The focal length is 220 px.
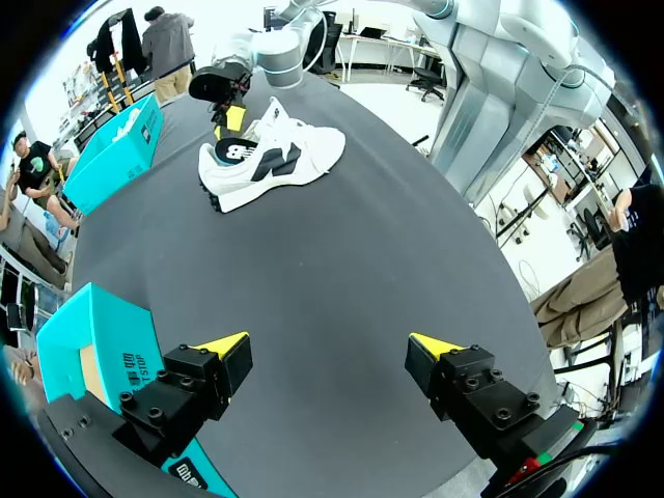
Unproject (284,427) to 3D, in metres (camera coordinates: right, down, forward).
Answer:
(-0.060, 0.231, 0.219)

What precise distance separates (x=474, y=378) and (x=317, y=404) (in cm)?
24.3

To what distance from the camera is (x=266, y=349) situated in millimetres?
267

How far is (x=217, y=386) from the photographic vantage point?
0.063m

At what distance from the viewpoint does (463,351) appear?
0.078 metres

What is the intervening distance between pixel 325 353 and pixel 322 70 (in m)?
3.474

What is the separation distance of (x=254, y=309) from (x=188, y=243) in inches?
6.93

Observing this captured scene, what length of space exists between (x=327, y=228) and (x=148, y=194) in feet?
1.431

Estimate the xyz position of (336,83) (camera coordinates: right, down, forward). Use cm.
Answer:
(8.5, -230.3, 229.7)

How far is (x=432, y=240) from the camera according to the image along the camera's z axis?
361 mm

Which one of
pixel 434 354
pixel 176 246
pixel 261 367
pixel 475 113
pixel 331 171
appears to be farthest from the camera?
pixel 475 113

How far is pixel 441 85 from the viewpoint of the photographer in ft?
7.823

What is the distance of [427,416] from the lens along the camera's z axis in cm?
23.2

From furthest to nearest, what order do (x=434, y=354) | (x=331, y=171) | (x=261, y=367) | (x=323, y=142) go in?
(x=331, y=171)
(x=323, y=142)
(x=261, y=367)
(x=434, y=354)

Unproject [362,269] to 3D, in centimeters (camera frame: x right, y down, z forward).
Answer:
(4.9, 2.3, 32.8)

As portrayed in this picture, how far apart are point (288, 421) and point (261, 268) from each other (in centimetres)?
22.6

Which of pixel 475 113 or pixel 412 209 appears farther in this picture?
pixel 475 113

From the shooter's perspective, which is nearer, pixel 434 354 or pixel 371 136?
pixel 434 354

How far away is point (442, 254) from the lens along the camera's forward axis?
34.9 centimetres

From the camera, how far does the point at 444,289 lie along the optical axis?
0.321 meters

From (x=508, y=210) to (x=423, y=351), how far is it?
2090 mm

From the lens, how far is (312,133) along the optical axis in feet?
1.220
